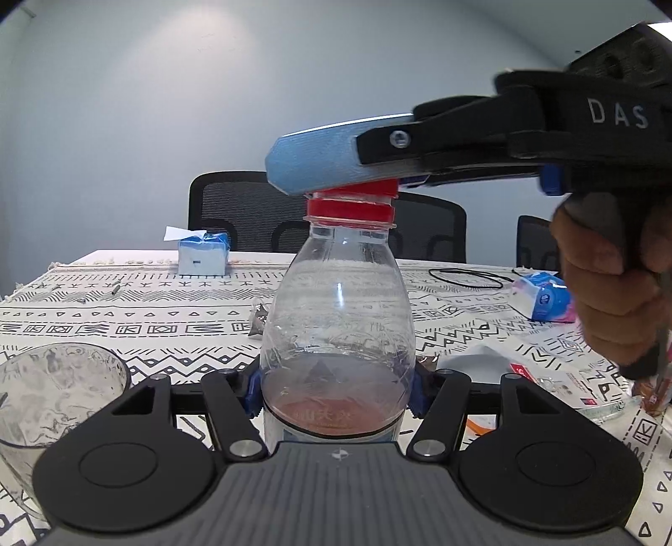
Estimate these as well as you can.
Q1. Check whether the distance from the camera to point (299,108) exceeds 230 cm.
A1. no

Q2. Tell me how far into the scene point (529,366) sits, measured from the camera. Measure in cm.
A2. approximately 31.0 cm

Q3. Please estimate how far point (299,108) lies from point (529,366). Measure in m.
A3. approximately 1.641 m

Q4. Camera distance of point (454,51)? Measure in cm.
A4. approximately 158.9 cm

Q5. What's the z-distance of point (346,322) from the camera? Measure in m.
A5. approximately 0.097 m

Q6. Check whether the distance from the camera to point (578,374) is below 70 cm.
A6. yes

